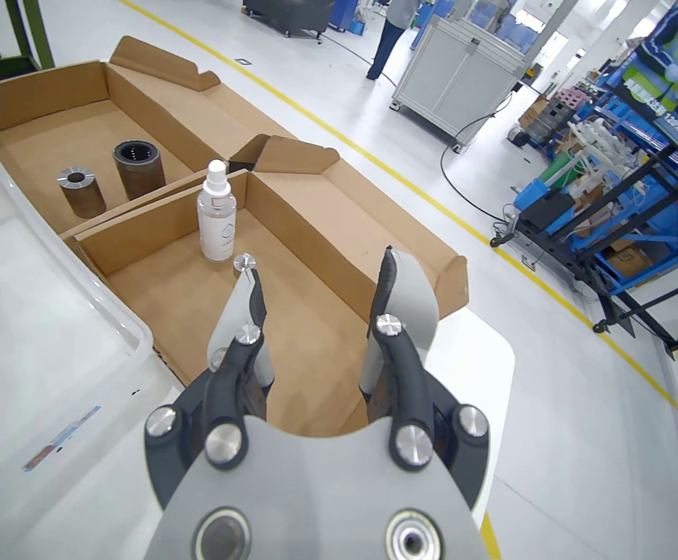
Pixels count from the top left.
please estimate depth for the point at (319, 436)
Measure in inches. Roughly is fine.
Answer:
Depth: 11 in.
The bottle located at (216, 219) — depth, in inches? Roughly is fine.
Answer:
Maybe 11 in.
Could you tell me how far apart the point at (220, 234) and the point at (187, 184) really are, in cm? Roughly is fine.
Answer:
~8 cm
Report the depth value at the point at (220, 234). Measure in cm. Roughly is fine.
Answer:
It's about 30 cm away.
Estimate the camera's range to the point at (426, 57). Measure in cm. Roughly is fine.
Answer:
Estimated at 231 cm.
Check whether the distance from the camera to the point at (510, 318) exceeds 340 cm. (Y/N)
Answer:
N.
